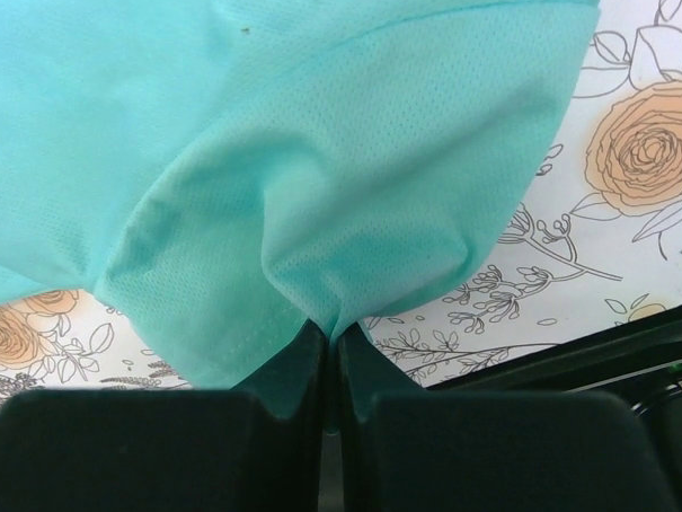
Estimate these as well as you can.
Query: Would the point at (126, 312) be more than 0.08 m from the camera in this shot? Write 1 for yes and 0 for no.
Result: 1
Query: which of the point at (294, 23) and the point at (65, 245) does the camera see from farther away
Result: I'd go with the point at (65, 245).
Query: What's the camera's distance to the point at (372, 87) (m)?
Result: That's 0.120 m.
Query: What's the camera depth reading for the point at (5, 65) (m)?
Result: Maybe 0.131 m.
